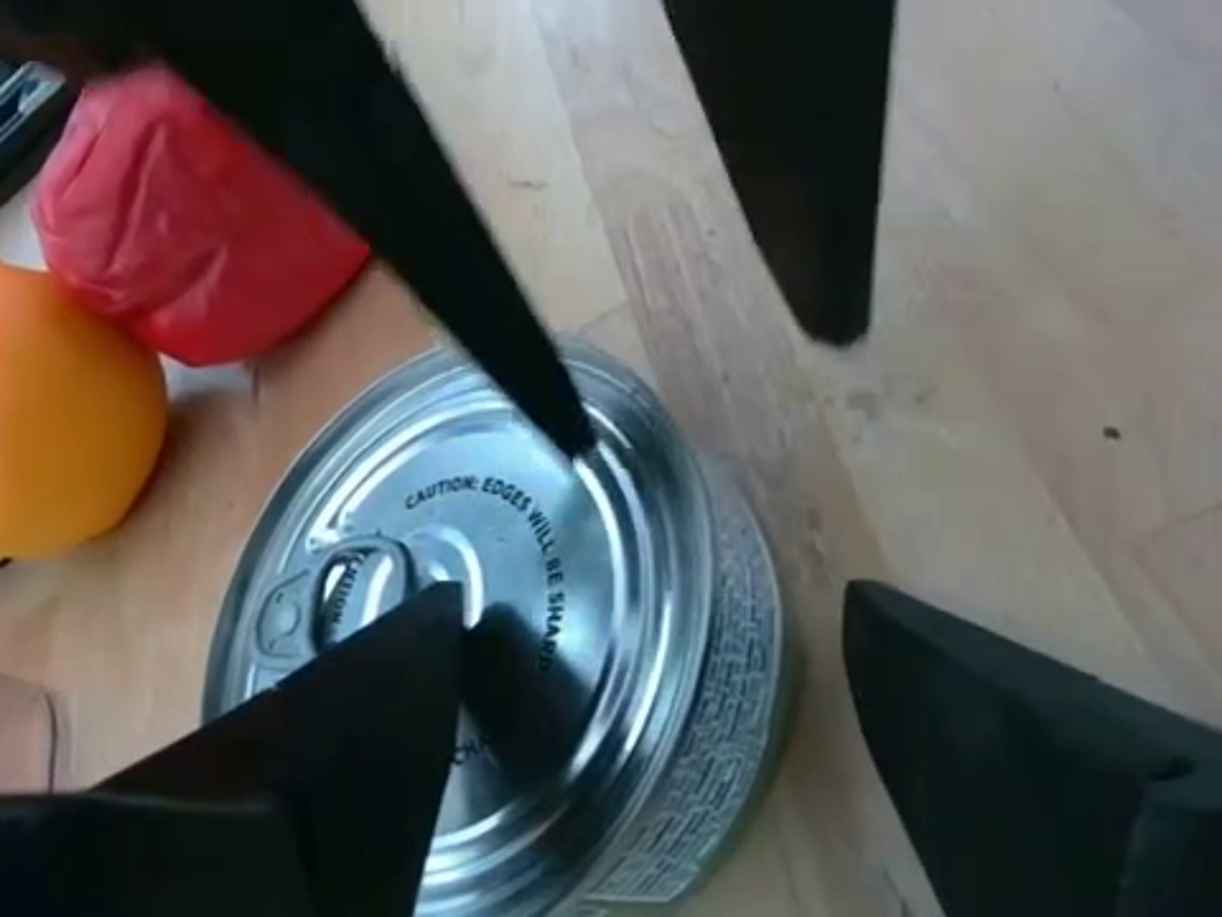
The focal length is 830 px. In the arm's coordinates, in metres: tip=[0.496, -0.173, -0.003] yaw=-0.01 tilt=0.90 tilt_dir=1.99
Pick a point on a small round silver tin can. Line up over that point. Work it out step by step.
Small round silver tin can: at (604, 551)
Spot straight below the gripper: (655, 612)
Gap right in the picture ≈ -0.002 m
Gap up in the picture ≈ 0.005 m
Picture right, in the arm's axes = (cos(yaw), sin(yaw)) = (cos(-0.01), sin(-0.01)) = (1.000, -0.010)
Picture up, in the arm's axes = (-sin(yaw), cos(yaw)) = (0.010, 1.000)
Move = gap right · picture right + gap up · picture up = -0.002 · (1.000, -0.010) + 0.005 · (0.010, 1.000) = (-0.002, 0.005) m
New position = tip + move = (0.496, -0.173) + (-0.002, 0.005) = (0.494, -0.168) m
Distance to move = √((-0.002)² + 0.005²) = 0.005 m
Lined up to begin with (within 0.02 m)? 0.005 < 0.02, so yes
